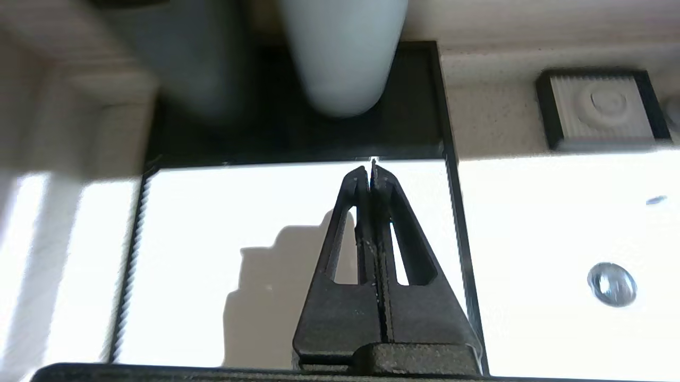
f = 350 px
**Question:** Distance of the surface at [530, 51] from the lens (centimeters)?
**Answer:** 31.8 centimeters

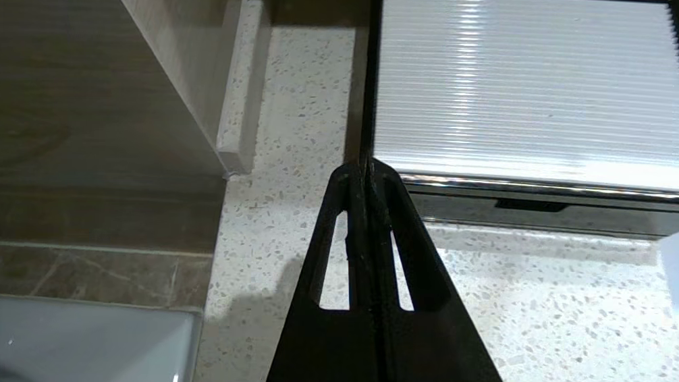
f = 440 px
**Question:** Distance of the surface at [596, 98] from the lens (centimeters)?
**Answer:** 30.4 centimeters

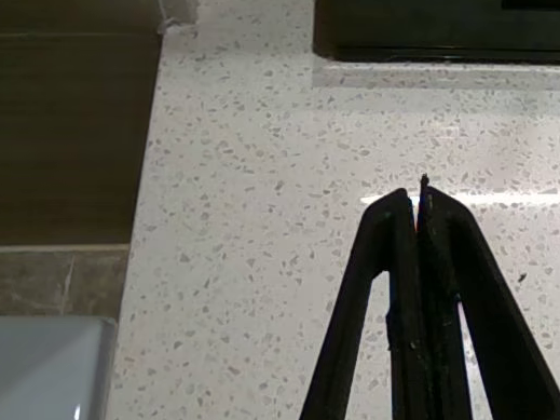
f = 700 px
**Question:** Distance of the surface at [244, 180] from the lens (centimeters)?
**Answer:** 37.1 centimeters

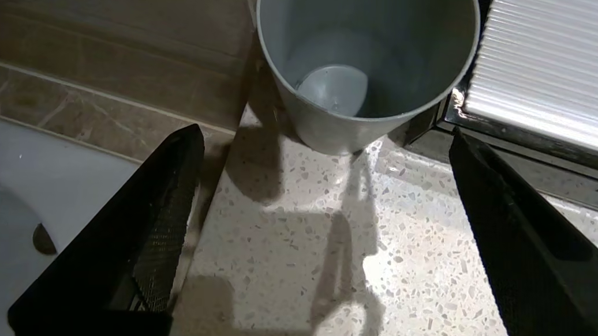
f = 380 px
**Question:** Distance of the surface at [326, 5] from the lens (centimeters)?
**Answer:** 19.4 centimeters

